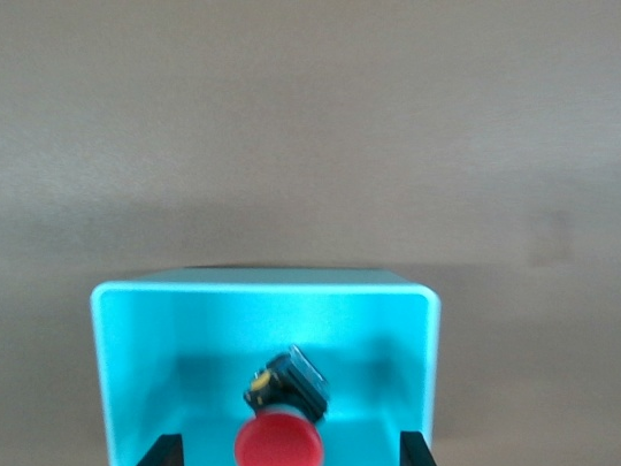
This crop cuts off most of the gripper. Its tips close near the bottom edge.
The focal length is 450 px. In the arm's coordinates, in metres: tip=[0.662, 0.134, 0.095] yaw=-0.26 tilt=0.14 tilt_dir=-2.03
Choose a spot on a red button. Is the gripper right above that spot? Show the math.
Red button: pixel (280, 455)
Going straight down, the gripper lands at: (298, 414)
Gap right in the image ≈ -0.008 m
Gap up in the image ≈ -0.017 m
Image right, in the arm's axes = (cos(yaw), sin(yaw)) = (cos(-0.26), sin(-0.26)) = (0.966, -0.257)
Image up, in the arm's axes = (-sin(yaw), cos(yaw)) = (0.257, 0.966)
Move = gap right * image right + gap up * image up = -0.008 * (0.966, -0.257) + (-0.017) * (0.257, 0.966) = (-0.012, -0.014) m
Goal = tip + move = (0.662, 0.134) + (-0.012, -0.014) = (0.650, 0.120) m
Distance to move = sqrt((-0.012)^2 + (-0.014)^2) = 0.018 m
Lined up (within 0.02 m)? 0.018 < 0.02, so yes
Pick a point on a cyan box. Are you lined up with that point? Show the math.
Cyan box: pixel (185, 336)
Going straight down, the gripper lands at: (298, 414)
Gap right in the image ≈ -0.071 m
Gap up in the image ≈ 0.009 m
Image right, in the arm's axes = (cos(yaw), sin(yaw)) = (cos(-0.26), sin(-0.26)) = (0.966, -0.257)
Image up, in the arm's axes = (-sin(yaw), cos(yaw)) = (0.257, 0.966)
Move = gap right * image right + gap up * image up = -0.071 * (0.966, -0.257) + 0.009 * (0.257, 0.966) = (-0.066, 0.027) m
Goal = tip + move = (0.662, 0.134) + (-0.066, 0.027) = (0.596, 0.161) m
Distance to move = sqrt((-0.066)^2 + 0.027^2) = 0.071 m
Lined up (within 0.02 m)? 0.071 >= 0.02, so no
